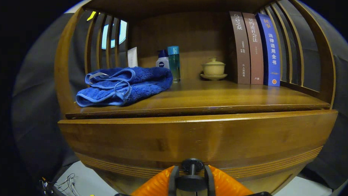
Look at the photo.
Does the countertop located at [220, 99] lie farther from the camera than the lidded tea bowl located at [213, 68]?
nope

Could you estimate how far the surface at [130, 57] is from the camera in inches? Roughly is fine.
17 inches

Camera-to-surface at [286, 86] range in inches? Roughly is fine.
9 inches

